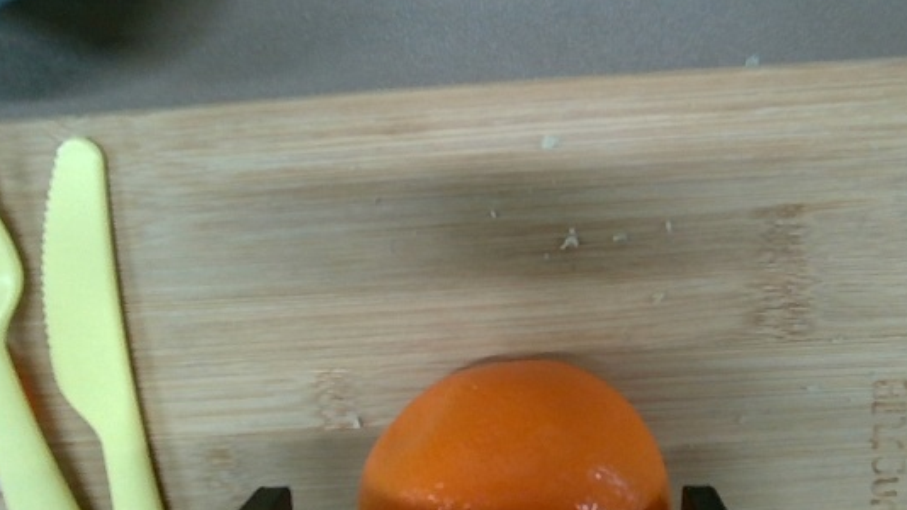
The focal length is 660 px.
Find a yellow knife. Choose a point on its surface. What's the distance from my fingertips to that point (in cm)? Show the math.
Where the fingertips would meet: pixel (489, 501), depth ≈ 16.4 cm
Yellow knife: pixel (85, 325), depth ≈ 17.6 cm
Forward = object depth − fingertip depth = 17.6 − 16.4 = 1.2 cm
Right of the fingertips ≈ -10.9 cm
Down from the fingertips ≈ -4.3 cm
Total distance = √(forward² + right² + down²) = √(1.2² + (-10.9)² + (-4.3)²) = 11.8 cm
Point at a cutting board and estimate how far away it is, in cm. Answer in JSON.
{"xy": [756, 245], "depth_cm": 17.0}
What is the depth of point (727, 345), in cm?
17.6
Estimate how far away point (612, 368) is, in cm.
17.8
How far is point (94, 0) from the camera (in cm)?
17.1
